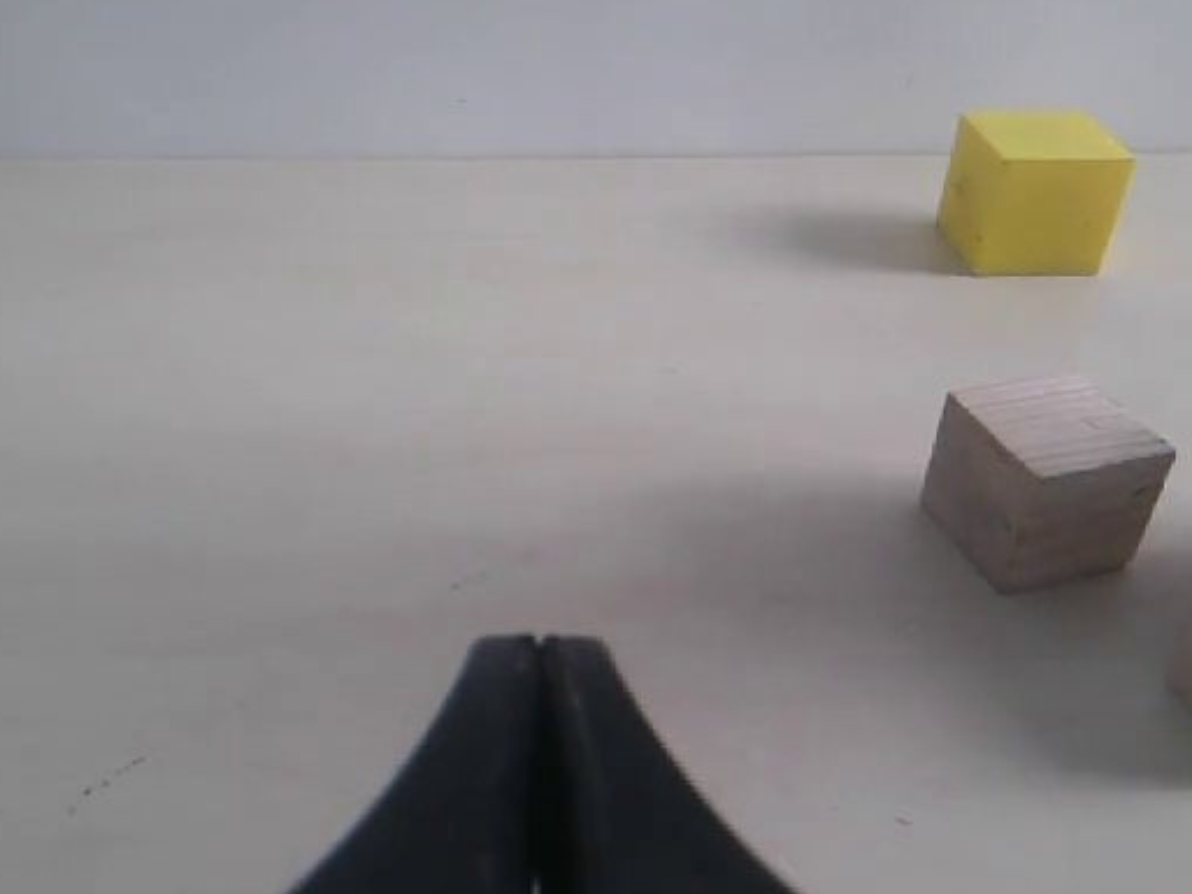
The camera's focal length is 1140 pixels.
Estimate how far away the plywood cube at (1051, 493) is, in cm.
37.2
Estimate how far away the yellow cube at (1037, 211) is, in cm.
54.1
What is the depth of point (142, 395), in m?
0.47
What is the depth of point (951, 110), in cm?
65.7
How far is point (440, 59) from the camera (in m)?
0.63
